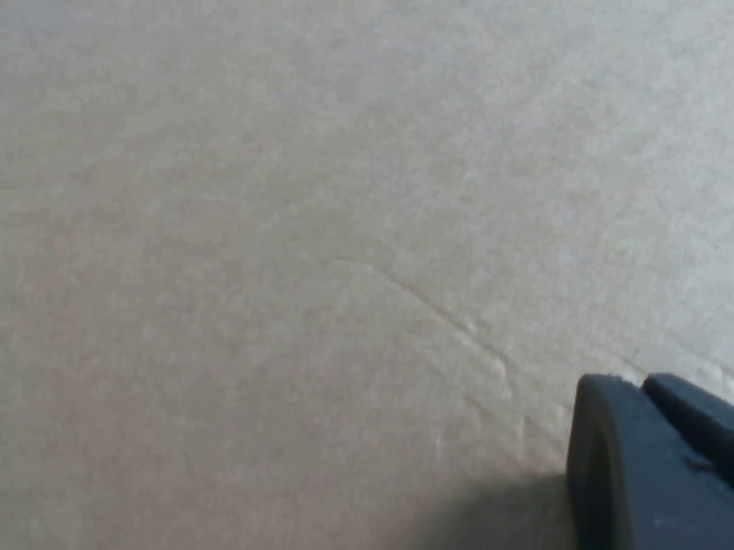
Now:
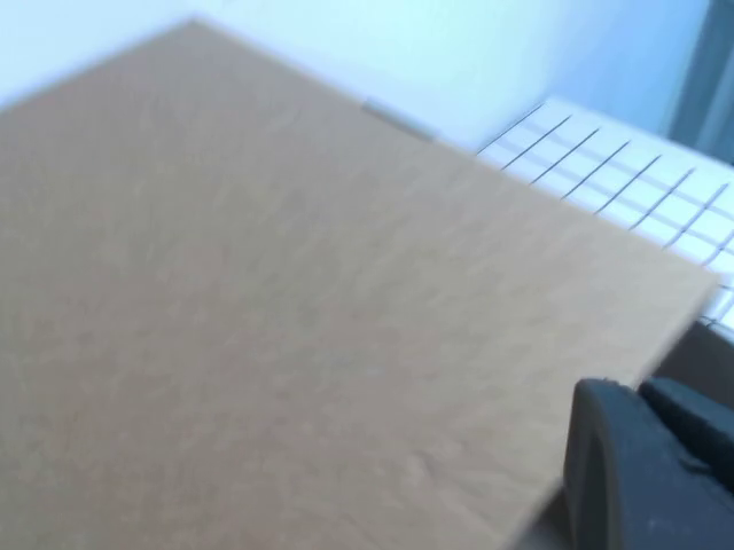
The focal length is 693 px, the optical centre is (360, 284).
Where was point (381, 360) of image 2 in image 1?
[580, 235]
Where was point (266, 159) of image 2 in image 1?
out of view
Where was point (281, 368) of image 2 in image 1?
[416, 239]
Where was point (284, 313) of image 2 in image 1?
[414, 156]
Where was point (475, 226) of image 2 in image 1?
[697, 47]
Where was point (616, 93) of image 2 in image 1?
out of view
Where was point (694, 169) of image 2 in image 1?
out of view
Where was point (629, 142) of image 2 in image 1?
out of view
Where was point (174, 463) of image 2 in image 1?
[249, 382]
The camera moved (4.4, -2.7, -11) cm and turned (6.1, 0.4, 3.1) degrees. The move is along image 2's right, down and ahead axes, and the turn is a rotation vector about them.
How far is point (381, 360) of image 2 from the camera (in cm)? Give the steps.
In image 1: (580, 235)
Lens distortion: small
With the camera's turn undone = (580, 235) rotated by (-6.1, -0.4, -3.1) degrees = (573, 297)
Disparity in x = 573 − 381 = 192 px
Pixels from centre = 573 − 360 = 213 px
Depth = (focal length × move right − pixels from centre × move ahead) ÷ disparity = (693 × 4.4 − 213 × (-11)) ÷ 192 = (3049.2 − (-2343)) ÷ 192 = 5392.2 ÷ 192 = 28.1 cm
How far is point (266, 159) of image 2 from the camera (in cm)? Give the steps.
In image 1: out of view, so can't triangulate
Depth ≈ 36.9 cm
